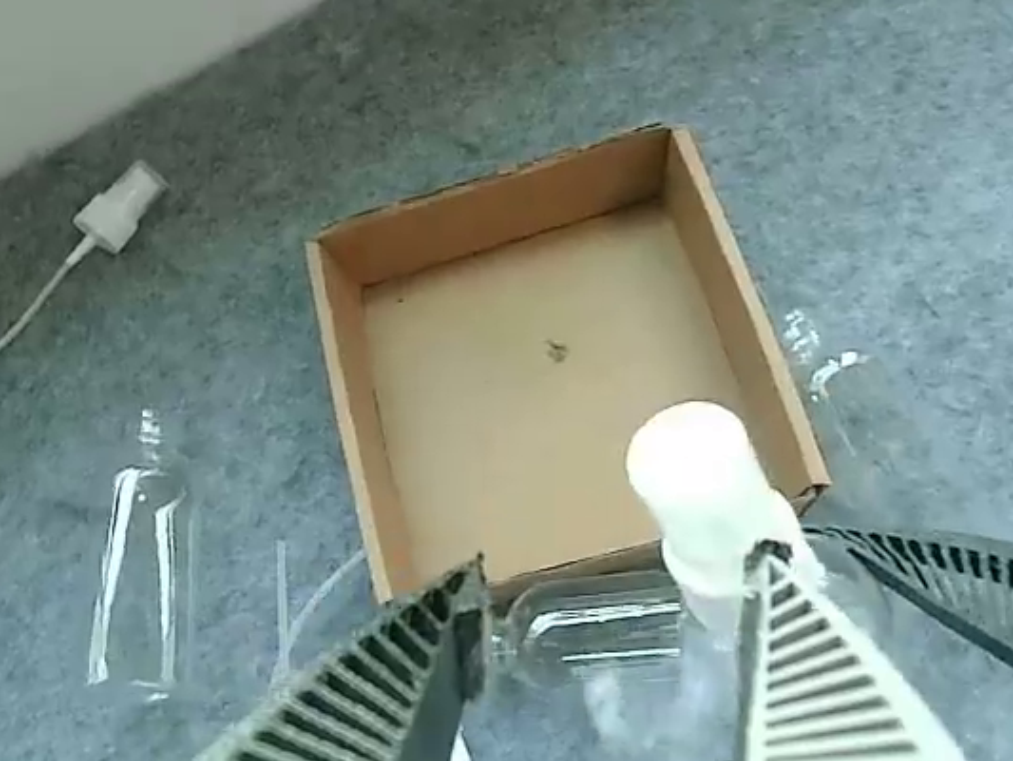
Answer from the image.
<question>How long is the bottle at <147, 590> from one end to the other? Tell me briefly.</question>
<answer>Somewhere around 10.7 centimetres.</answer>
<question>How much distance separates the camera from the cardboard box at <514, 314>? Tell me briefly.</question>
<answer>Around 35.7 centimetres.</answer>
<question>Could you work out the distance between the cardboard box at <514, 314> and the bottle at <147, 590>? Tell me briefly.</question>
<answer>Around 18.4 centimetres.</answer>
